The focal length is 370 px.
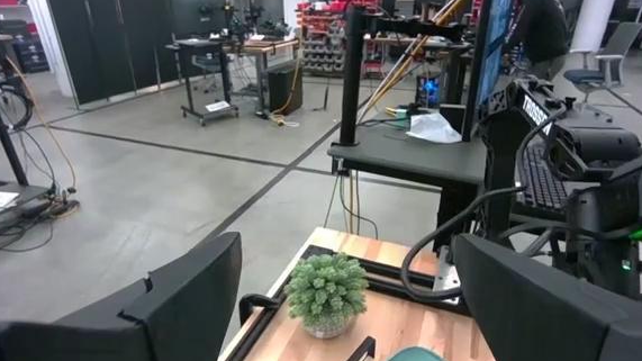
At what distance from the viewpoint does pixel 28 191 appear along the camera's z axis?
2664 mm

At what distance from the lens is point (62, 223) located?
251.6cm

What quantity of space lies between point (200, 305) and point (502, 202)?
64.8 centimetres

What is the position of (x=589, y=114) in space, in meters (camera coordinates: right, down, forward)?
(0.331, -0.082, 0.449)

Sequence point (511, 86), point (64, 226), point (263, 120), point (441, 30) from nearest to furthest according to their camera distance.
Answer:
point (511, 86), point (441, 30), point (64, 226), point (263, 120)

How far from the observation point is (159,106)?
511.4 cm

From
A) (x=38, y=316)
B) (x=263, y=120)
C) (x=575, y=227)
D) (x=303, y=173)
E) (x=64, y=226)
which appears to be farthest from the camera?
(x=263, y=120)

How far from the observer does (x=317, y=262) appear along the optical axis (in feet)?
2.09

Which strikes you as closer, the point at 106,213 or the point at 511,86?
the point at 511,86

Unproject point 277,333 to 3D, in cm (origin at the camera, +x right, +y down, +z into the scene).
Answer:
(-7.8, 27.4, 64.6)

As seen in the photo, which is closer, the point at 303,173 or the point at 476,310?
the point at 476,310

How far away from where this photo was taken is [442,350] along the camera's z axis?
60.9cm

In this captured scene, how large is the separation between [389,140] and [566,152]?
75.8 centimetres

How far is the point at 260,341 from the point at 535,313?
62.8 cm

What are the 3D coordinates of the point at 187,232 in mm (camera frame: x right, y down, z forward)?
(-892, 345, 2412)

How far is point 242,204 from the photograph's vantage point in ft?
8.99

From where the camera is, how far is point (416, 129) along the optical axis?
1.16 metres

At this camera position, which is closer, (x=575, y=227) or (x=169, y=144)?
(x=575, y=227)

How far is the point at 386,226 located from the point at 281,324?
179.8 centimetres

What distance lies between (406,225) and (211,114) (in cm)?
296.8

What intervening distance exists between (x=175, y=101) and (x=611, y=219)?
5521mm

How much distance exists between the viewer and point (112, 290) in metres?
1.93

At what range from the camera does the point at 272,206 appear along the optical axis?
2.70m
